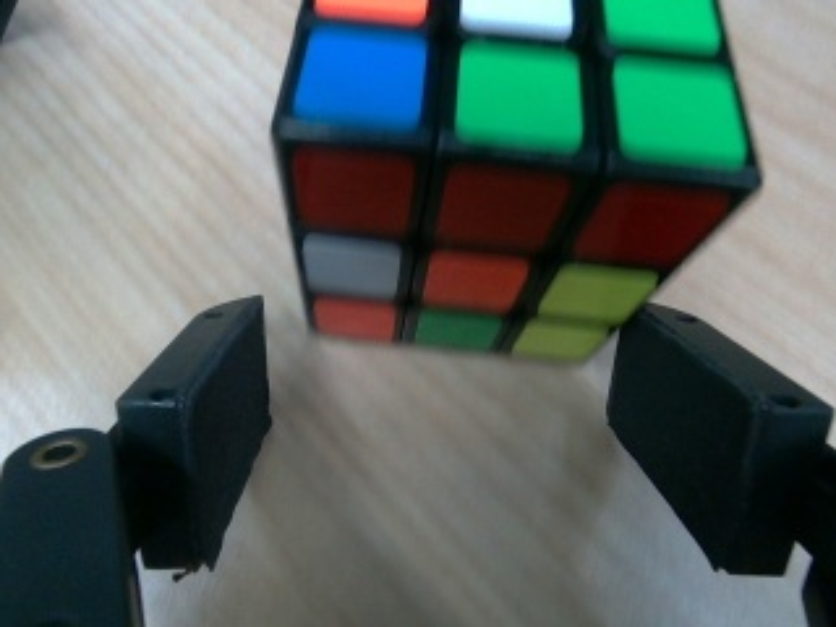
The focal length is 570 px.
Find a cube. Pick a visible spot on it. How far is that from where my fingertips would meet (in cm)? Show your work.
Where the fingertips would meet: at (428, 346), depth ~ 11.2 cm
Cube: at (510, 168), depth ~ 6.4 cm
Ahead = object depth - fingertip depth = 6.4 - 11.2 = -4.8 cm
Right of the fingertips ~ 0.6 cm
Down from the fingertips ~ -2.3 cm
Total distance = sqrt(ahead**2 + right**2 + down**2) = sqrt((-4.8)**2 + 0.6**2 + (-2.3)**2) = 5.4 cm
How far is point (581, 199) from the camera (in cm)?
6.8
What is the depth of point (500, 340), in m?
0.11
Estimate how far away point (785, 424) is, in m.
0.06
